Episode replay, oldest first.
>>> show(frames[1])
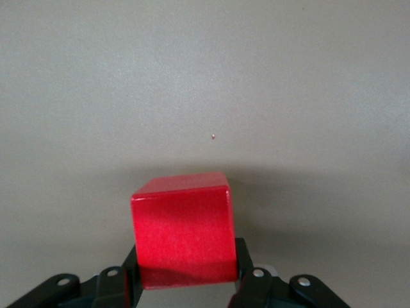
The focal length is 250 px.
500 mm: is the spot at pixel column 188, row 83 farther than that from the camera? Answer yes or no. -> No.
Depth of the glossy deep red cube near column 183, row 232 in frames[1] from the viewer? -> The depth is 124 mm.
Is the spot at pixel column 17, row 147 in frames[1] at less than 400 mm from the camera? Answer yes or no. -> Yes.
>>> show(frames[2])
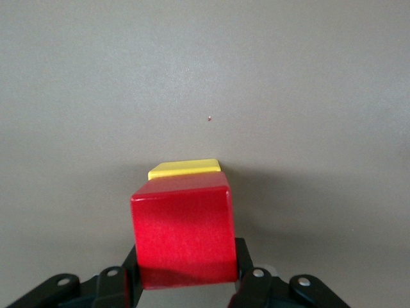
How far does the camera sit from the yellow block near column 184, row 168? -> The yellow block near column 184, row 168 sits about 173 mm away.
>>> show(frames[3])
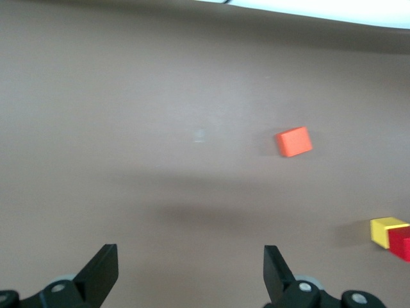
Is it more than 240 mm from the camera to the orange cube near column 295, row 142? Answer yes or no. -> Yes.
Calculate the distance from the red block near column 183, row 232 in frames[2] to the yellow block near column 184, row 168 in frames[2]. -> They're about 61 mm apart.
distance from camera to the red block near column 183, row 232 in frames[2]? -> That's 119 mm.
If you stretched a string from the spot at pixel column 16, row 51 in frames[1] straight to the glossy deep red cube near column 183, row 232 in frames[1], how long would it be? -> 207 mm or so.
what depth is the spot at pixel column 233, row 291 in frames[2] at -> Roughly 228 mm.
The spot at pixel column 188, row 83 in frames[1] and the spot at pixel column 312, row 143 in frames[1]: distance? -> Just about 118 mm.
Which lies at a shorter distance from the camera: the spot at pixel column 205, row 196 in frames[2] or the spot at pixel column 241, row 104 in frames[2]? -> Looks like the spot at pixel column 205, row 196 in frames[2].
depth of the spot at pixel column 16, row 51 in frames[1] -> Around 203 mm.
